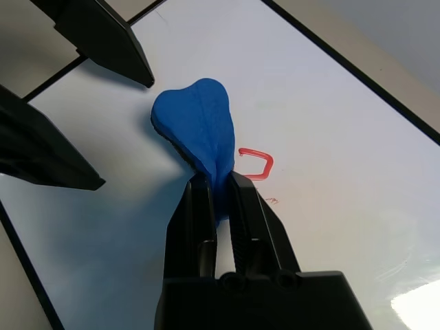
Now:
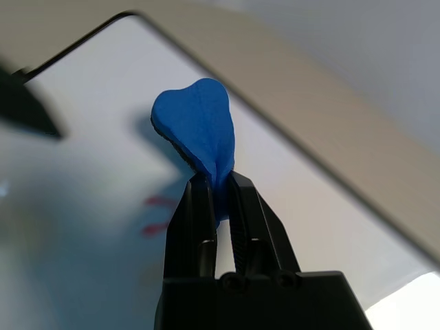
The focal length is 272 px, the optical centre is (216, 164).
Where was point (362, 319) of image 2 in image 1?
on the gripper
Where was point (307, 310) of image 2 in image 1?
on the gripper
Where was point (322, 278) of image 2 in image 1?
on the gripper
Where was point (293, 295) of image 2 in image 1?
on the gripper
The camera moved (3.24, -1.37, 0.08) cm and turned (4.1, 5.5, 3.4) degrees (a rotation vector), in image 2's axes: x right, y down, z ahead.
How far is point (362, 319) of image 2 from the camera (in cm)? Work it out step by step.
Match in image 1: it moves with the camera, so can't triangulate
Depth: about 6.4 cm
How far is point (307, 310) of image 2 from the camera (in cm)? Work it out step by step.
Match in image 1: it moves with the camera, so can't triangulate
Depth: about 6.3 cm
